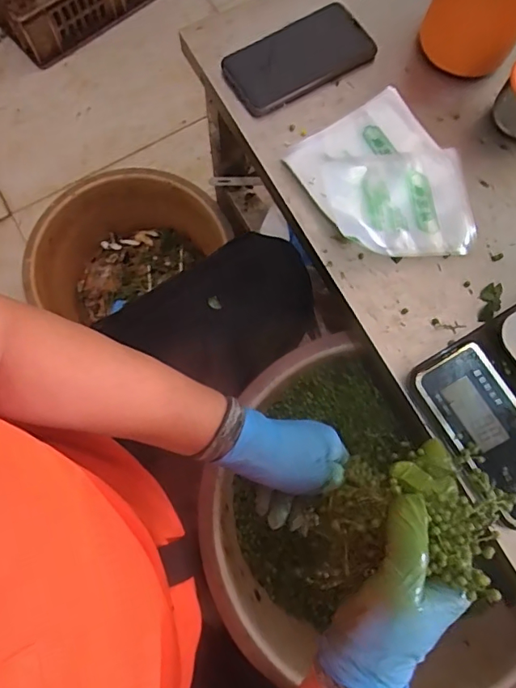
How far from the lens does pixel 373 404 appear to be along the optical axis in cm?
52.2

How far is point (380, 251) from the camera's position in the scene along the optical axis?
44.9cm

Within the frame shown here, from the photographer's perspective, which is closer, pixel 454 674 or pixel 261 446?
pixel 261 446

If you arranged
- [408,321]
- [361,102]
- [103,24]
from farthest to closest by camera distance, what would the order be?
[103,24] → [361,102] → [408,321]

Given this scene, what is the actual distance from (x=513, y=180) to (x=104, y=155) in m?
0.835

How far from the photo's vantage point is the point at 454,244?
1.516 ft

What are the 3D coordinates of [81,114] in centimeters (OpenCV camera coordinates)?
(-38.6, -50.0, 106.1)

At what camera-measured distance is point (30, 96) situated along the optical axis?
106.3 cm

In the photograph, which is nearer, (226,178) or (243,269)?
(243,269)

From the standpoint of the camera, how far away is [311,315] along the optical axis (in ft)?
1.733

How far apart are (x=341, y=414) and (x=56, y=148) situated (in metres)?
0.878

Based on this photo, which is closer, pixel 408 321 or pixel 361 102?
pixel 408 321

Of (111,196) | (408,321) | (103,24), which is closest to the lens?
(408,321)

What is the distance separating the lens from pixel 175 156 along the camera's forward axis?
1.047m

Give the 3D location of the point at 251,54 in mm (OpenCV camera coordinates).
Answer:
(-7, -304, 512)

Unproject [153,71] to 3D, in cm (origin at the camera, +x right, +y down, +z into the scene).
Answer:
(-23.8, -61.8, 110.4)

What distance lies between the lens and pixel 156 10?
116.5cm

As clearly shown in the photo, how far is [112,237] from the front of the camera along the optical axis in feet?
3.095

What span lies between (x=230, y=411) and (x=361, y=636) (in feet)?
0.549

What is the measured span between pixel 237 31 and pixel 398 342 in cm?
36.7

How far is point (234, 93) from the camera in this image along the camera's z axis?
1.662ft

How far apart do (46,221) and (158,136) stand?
373 millimetres

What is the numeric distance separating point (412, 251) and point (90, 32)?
3.450 ft
